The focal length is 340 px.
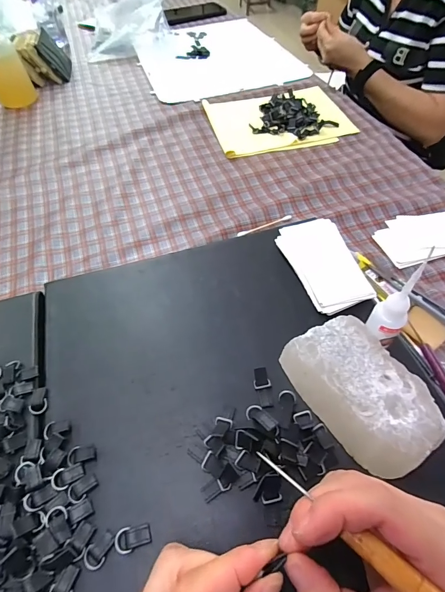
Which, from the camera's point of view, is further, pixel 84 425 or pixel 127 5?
pixel 127 5

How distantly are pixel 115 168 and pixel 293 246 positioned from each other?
29.7cm

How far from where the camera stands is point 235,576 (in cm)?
15.6

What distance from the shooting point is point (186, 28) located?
80.7 centimetres

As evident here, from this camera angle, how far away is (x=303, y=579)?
0.158 metres

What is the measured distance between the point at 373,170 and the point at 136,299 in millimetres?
367

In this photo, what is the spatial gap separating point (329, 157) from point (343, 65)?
0.362 metres

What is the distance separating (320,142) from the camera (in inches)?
19.92

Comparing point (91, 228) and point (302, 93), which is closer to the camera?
point (91, 228)

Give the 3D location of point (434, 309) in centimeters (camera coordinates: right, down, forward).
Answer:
(20.4, 1.3, 32.6)

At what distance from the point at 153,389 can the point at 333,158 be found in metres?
0.402

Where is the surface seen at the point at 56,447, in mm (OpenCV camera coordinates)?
(-119, 109, 243)

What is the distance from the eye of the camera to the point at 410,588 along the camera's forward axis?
14.5 cm

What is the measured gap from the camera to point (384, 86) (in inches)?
27.07

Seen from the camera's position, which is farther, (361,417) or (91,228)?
(91,228)

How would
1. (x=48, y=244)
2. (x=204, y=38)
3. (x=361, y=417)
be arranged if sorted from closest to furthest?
1. (x=361, y=417)
2. (x=48, y=244)
3. (x=204, y=38)

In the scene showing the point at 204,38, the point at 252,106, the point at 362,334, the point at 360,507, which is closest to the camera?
the point at 360,507

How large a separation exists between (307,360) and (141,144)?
1.405 feet

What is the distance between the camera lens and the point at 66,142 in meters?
0.528

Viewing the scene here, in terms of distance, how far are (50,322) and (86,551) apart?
187mm

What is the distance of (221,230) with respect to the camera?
1.320ft

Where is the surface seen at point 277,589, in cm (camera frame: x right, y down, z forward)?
(2.6, 13.7, 15.8)

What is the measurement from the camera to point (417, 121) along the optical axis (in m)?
0.697
